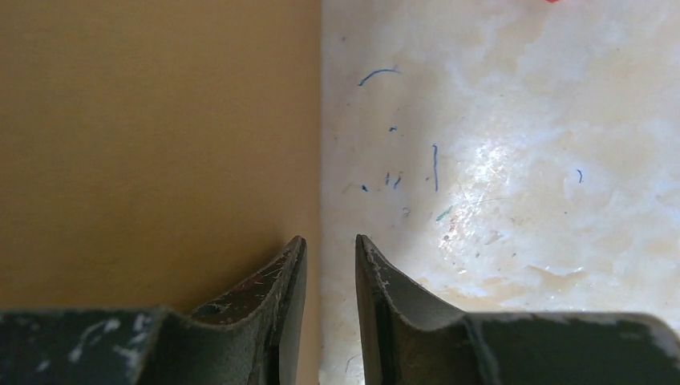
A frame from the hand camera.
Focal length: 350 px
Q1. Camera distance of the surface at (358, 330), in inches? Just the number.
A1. 8.8

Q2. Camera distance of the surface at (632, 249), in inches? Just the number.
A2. 6.6

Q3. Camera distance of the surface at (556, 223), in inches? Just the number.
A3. 6.8

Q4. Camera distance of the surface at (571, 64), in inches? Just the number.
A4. 5.9

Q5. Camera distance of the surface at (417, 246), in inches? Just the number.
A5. 7.6

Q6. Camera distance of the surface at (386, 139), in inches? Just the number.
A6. 7.0

